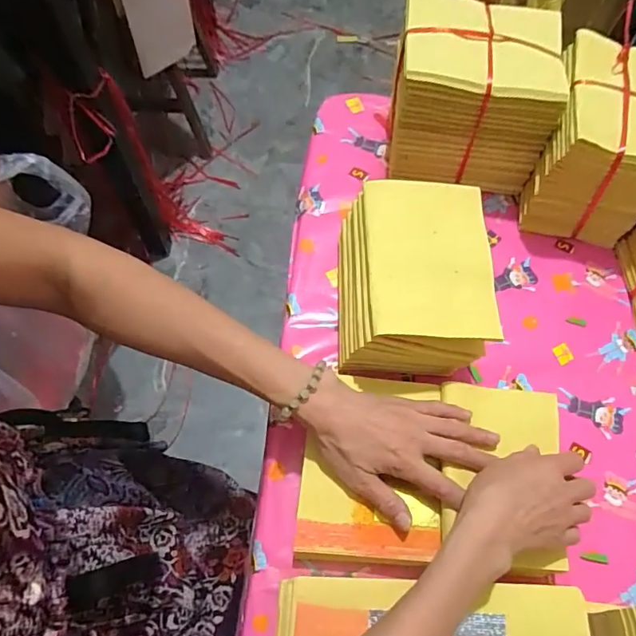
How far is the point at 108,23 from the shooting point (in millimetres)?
1318

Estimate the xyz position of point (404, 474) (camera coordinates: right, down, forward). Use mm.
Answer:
(74, 132, 385)

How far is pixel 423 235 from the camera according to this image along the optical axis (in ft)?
1.453

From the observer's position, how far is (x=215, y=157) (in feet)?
5.199

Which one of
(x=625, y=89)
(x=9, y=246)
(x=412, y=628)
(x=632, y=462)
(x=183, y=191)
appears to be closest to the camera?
(x=412, y=628)

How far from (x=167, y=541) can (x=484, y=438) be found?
37.3cm

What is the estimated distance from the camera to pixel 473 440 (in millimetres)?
411

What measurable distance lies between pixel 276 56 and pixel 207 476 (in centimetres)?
156.9

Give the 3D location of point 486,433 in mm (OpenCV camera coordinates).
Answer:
(154, 106, 416)

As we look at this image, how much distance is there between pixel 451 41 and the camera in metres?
0.512

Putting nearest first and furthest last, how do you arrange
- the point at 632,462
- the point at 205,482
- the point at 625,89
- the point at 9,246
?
1. the point at 9,246
2. the point at 632,462
3. the point at 625,89
4. the point at 205,482

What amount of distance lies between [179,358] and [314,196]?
0.894ft

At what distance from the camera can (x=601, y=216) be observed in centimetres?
53.0

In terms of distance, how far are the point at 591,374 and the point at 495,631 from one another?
0.938ft

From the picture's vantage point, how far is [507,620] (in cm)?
34.0

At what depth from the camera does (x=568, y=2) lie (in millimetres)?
1120

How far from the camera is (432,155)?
556mm

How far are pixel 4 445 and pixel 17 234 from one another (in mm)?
145

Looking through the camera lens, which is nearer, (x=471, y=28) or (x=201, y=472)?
(x=471, y=28)

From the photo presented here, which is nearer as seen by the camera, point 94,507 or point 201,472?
point 94,507

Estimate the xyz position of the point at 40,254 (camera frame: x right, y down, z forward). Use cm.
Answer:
(-18.3, -3.8, 35.4)

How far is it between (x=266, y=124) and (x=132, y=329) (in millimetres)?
1383

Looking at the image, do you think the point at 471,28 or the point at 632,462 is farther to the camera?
the point at 471,28
